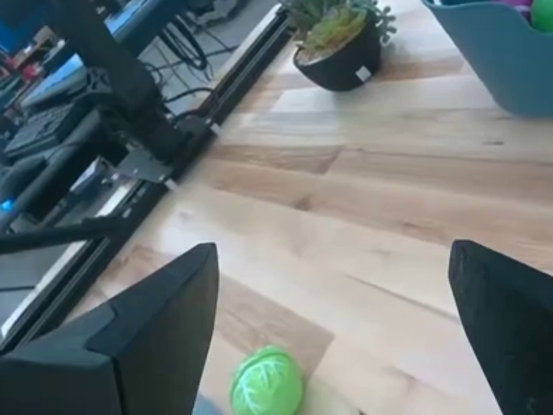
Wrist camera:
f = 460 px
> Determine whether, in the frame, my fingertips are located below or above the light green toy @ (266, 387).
above
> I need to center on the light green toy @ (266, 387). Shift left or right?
left
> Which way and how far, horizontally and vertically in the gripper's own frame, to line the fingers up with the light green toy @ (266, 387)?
2.6cm left, 16.2cm down
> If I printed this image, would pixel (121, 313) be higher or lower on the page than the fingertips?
lower
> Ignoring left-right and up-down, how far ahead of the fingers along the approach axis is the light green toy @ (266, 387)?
12.1cm
